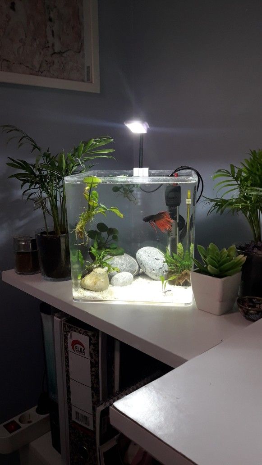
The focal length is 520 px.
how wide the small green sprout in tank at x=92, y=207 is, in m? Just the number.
0.074
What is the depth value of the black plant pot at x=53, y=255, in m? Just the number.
1.041
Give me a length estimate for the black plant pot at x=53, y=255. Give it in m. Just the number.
0.110
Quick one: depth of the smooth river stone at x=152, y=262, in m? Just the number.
0.961
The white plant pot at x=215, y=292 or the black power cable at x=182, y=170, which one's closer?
white plant pot
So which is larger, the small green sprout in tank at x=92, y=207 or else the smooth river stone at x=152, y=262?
small green sprout in tank
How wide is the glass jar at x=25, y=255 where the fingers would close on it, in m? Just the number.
0.049
